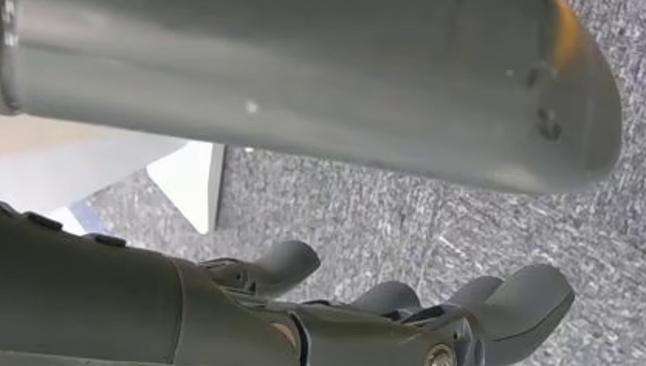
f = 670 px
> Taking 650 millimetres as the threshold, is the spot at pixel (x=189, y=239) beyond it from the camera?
Yes
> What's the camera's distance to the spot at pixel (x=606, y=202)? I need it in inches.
~25.9 inches
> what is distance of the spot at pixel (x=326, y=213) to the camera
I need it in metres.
~1.024 metres
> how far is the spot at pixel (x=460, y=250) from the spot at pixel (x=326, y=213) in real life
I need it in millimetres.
~261 millimetres
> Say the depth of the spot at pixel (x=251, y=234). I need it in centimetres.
~119.8 centimetres
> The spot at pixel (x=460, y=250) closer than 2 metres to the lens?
Yes
